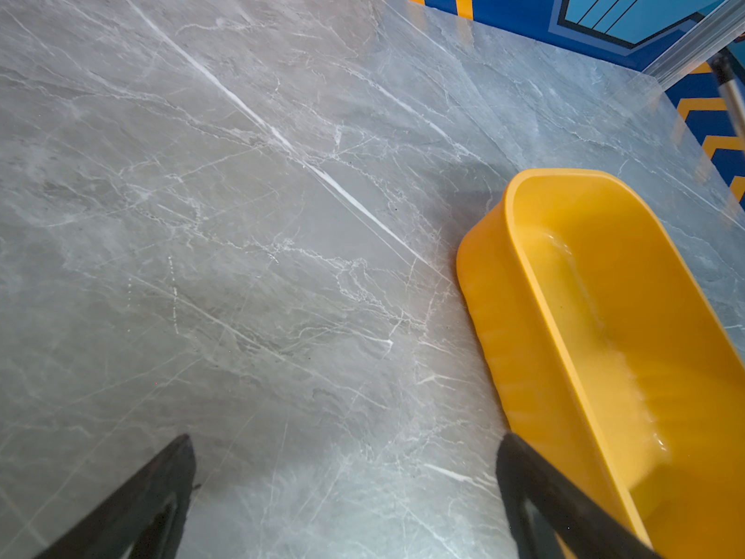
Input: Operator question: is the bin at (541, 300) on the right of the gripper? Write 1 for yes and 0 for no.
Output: 1
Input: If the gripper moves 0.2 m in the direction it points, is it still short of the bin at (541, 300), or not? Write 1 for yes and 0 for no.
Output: 0
